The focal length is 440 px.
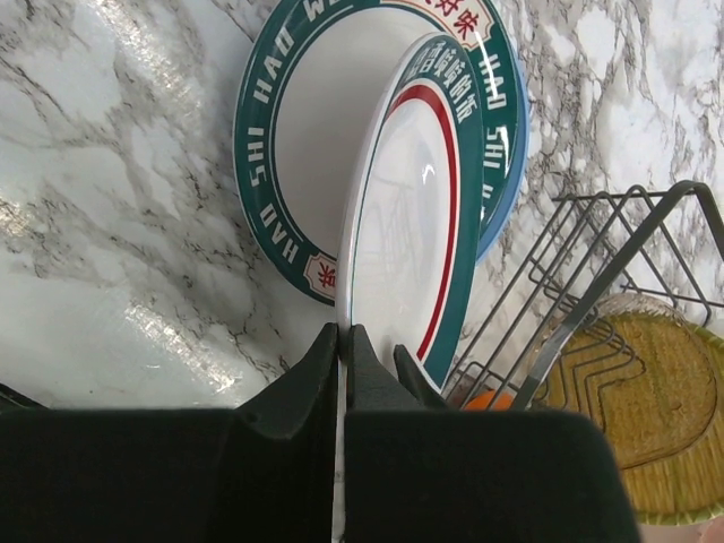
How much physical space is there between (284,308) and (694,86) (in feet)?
1.511

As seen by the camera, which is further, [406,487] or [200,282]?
[200,282]

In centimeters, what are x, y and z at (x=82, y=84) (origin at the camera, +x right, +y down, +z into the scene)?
(-13.0, -8.8, 20.1)

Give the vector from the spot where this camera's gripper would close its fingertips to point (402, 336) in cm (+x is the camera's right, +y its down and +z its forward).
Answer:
(2.6, 1.2, 8.0)

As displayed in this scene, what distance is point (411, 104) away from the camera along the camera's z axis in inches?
7.69

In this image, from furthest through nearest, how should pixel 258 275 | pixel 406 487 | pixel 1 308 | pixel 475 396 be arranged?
pixel 475 396 > pixel 258 275 > pixel 1 308 > pixel 406 487

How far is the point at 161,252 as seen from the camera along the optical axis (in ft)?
0.790

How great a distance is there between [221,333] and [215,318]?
11 mm

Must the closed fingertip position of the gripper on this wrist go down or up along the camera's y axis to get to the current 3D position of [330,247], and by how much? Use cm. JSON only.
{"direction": "up", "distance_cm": 3.6}

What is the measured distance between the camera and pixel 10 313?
21.5 cm

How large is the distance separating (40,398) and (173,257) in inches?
4.01

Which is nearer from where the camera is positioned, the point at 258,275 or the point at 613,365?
the point at 258,275

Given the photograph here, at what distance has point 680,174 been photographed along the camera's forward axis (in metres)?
0.478

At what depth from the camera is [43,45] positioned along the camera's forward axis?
0.624 ft

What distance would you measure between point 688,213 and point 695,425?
274 millimetres

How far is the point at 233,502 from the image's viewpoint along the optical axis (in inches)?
1.56

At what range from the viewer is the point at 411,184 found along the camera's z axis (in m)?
0.213

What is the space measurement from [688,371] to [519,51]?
0.298 metres

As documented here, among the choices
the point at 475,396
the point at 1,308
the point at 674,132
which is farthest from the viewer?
the point at 674,132

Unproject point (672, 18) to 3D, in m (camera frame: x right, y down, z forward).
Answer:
(0.273, -0.229, 0.389)

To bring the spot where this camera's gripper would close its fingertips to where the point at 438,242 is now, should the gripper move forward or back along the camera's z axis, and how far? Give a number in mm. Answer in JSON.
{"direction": "forward", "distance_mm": 97}

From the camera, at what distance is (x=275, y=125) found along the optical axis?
218 millimetres

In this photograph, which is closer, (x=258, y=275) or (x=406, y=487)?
(x=406, y=487)

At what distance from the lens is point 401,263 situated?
217 millimetres

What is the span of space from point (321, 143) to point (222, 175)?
0.058 m

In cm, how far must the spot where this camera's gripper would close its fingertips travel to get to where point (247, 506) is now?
10.6

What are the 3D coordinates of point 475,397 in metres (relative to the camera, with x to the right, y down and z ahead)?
(0.100, 0.109, 0.400)
